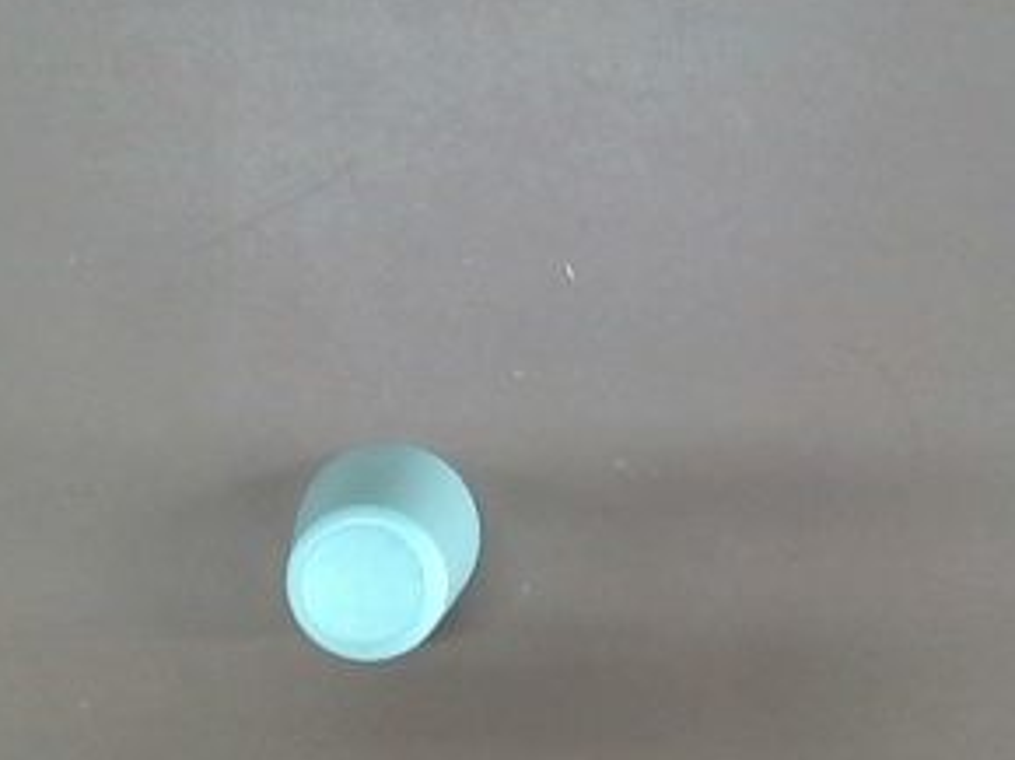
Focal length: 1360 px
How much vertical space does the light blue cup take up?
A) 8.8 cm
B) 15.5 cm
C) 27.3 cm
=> A
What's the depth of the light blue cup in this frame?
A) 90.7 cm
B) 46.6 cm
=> B
